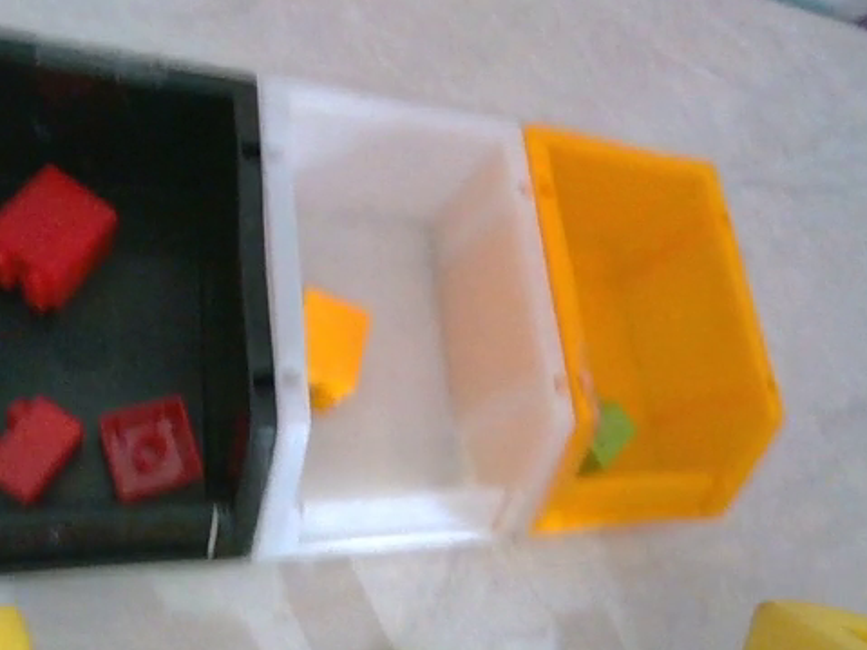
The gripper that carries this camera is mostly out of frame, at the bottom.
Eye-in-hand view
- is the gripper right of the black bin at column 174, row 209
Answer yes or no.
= yes
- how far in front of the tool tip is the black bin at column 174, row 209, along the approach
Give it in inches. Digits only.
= 10.1
